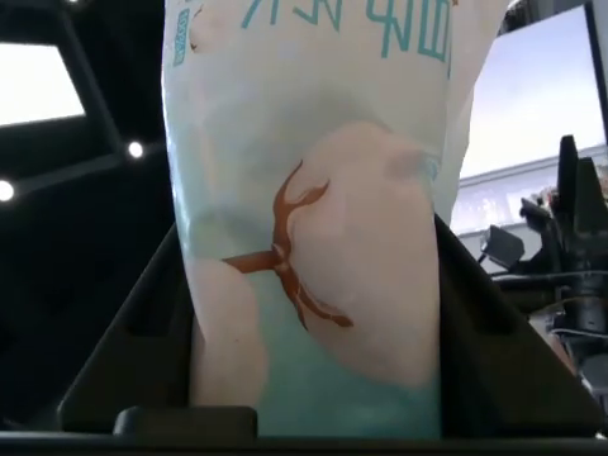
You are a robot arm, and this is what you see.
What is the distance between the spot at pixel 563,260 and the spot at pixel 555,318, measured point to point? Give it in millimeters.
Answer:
66 mm
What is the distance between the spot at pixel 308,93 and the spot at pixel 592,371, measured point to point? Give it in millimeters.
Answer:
541 mm
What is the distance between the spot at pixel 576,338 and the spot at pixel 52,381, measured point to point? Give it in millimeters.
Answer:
2932 mm
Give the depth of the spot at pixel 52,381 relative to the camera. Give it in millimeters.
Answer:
2531 mm
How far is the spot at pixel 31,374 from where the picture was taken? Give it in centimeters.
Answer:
242.1 cm
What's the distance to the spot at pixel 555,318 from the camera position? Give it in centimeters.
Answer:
48.2 cm
